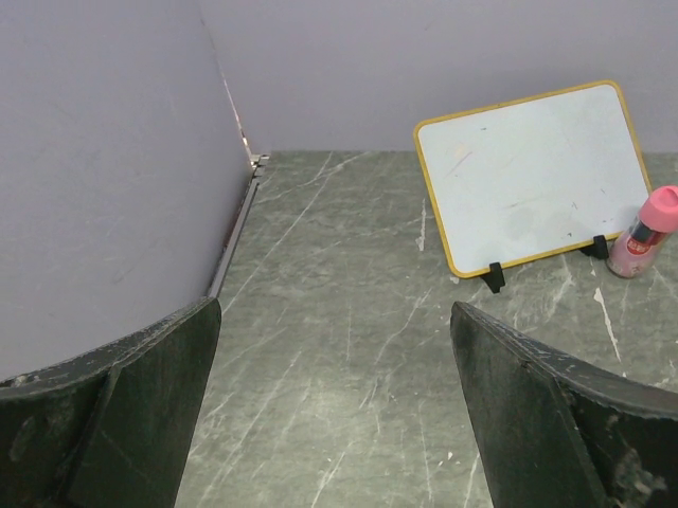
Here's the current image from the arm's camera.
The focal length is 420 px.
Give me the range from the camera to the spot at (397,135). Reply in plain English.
The camera depth at the spot at (397,135) is 71.0 centimetres.

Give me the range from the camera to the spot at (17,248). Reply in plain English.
The camera depth at the spot at (17,248) is 31.7 centimetres.

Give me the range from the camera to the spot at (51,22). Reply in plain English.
The camera depth at the spot at (51,22) is 34.2 centimetres.

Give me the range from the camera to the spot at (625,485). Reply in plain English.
The camera depth at the spot at (625,485) is 6.1 centimetres.

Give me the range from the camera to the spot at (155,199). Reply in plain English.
The camera depth at the spot at (155,199) is 49.0 centimetres.

